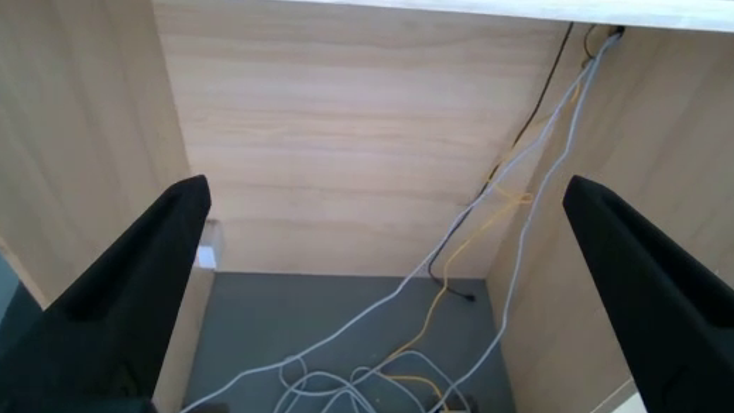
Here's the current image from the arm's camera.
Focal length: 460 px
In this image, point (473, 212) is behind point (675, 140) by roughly 45.5 cm.
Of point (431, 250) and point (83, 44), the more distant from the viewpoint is point (431, 250).
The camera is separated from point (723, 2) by 25.6 cm.
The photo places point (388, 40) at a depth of 78.6 cm.
